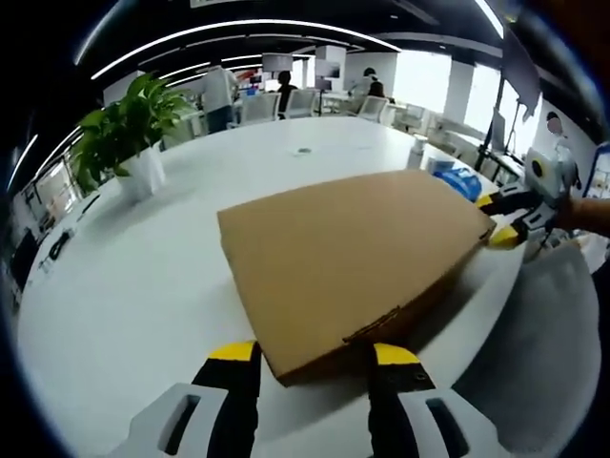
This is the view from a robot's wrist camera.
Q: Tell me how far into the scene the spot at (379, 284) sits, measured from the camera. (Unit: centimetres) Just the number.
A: 11.5
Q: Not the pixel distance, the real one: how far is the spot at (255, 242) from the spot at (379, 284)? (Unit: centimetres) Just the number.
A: 8.7
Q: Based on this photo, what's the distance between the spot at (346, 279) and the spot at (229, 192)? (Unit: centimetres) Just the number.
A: 35.3
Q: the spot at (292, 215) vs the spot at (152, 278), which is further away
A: spot at (152, 278)
